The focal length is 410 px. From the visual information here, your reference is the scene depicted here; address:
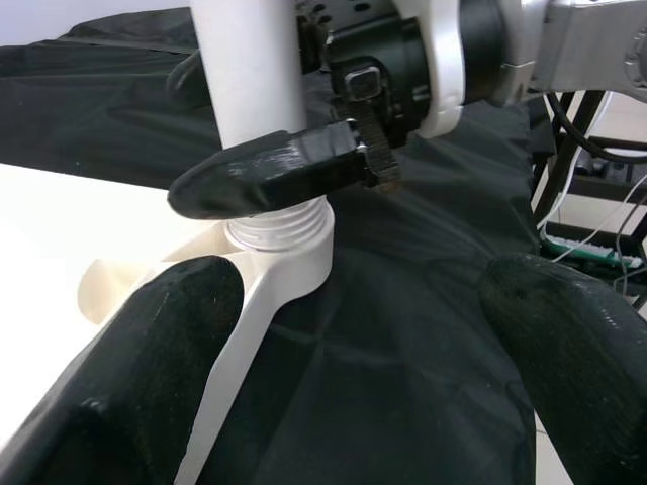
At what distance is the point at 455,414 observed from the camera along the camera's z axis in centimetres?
18.3

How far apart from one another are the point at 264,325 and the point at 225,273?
120 mm

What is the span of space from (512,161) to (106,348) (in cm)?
34.9

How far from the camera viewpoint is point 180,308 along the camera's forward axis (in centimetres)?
7.2

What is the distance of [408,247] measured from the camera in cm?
26.2

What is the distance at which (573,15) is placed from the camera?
143 millimetres

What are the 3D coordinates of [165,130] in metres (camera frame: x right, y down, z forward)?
(-0.135, -0.094, 0.349)

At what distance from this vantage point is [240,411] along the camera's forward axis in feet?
0.60

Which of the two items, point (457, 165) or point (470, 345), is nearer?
point (470, 345)

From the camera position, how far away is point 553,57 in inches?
5.97

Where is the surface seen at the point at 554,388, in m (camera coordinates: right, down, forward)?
(0.041, 0.026, 0.073)

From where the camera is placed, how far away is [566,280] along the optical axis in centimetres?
7.5

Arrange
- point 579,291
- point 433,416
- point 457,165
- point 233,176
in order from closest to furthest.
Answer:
point 579,291 → point 233,176 → point 433,416 → point 457,165

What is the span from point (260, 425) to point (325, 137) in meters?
0.12

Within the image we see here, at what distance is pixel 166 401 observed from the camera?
0.07 metres

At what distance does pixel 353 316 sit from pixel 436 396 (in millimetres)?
58

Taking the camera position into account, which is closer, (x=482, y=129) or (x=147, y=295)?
(x=147, y=295)

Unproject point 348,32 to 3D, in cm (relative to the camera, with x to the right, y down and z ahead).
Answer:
(0.8, -7.1, 14.0)

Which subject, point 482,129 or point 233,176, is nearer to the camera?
point 233,176

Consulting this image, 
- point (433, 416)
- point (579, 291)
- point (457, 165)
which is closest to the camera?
point (579, 291)

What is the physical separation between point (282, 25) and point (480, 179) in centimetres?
21.5

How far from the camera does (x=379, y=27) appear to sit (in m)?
0.14

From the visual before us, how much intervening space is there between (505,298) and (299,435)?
122mm
